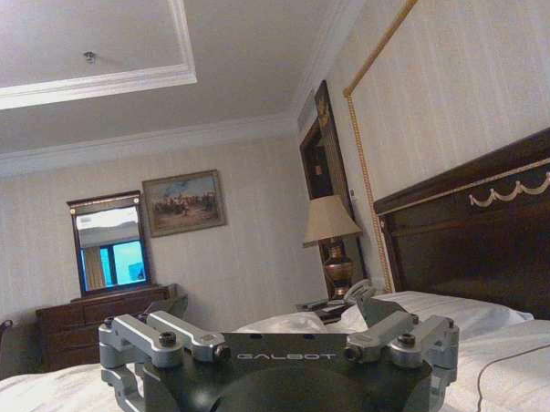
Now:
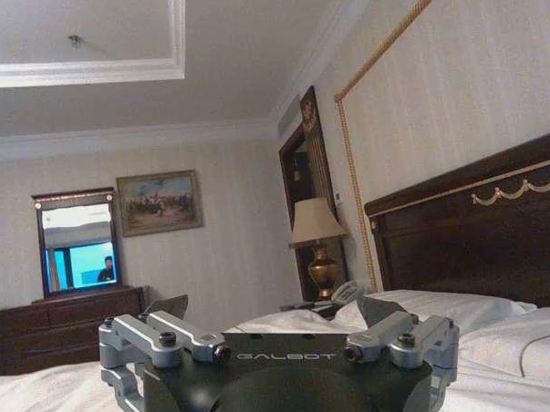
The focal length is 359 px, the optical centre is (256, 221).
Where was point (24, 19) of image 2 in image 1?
[42, 42]
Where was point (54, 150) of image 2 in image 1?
[85, 158]
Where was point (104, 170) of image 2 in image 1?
[131, 175]
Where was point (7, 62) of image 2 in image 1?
[34, 82]
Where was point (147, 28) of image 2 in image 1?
[155, 38]
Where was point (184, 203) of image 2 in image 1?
[207, 203]
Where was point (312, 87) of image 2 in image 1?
[324, 81]
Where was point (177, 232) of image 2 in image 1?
[201, 232]
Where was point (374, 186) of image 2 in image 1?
[383, 183]
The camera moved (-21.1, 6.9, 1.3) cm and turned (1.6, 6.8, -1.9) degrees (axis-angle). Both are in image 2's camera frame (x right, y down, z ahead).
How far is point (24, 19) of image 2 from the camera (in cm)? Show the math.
Match in image 1: (42, 42)
Lens distortion: small
Without the rotation = (42, 42) rotated by (-1.6, -6.8, 1.9) degrees = (-10, 32)
Shift in x = -10 − 24 = -34 px
Pixels from centre = -10 − 256 = -266 px
Depth = (focal length × move right − pixels from centre × move ahead) ÷ shift = (359 × (-21.1) − (-266) × 1.3) ÷ (-34) = (-7574.9 − (-345.8)) ÷ (-34) = -7229.1 ÷ (-34) = 212.6 cm
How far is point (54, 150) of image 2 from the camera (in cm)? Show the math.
Match in image 1: (85, 158)
Lens distortion: small
Without the rotation = (85, 158) rotated by (-1.6, -6.8, 1.9) degrees = (33, 158)
Shift in x = 33 − 54 = -21 px
Pixels from centre = 33 − 256 = -223 px
Depth = (focal length × move right − pixels from centre × move ahead) ÷ shift = (359 × (-21.1) − (-223) × 1.3) ÷ (-21) = (-7574.9 − (-289.9)) ÷ (-21) = -7285 ÷ (-21) = 346.9 cm
